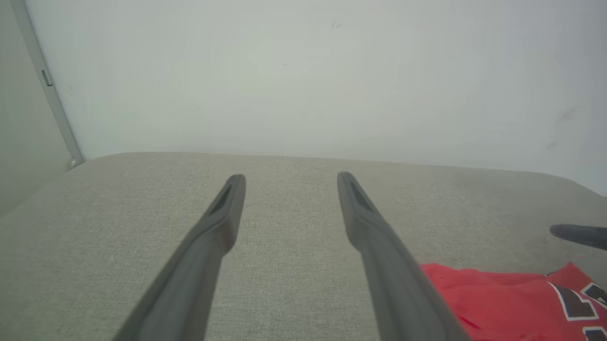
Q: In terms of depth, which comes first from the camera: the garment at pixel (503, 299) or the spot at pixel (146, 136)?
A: the garment at pixel (503, 299)
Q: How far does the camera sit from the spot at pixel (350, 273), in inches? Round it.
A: 10 inches
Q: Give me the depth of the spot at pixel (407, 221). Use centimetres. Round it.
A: 32 centimetres
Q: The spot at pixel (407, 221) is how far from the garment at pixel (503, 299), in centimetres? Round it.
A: 13 centimetres
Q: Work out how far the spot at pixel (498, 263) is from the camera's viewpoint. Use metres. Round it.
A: 0.27 metres
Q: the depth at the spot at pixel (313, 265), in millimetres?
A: 248 millimetres
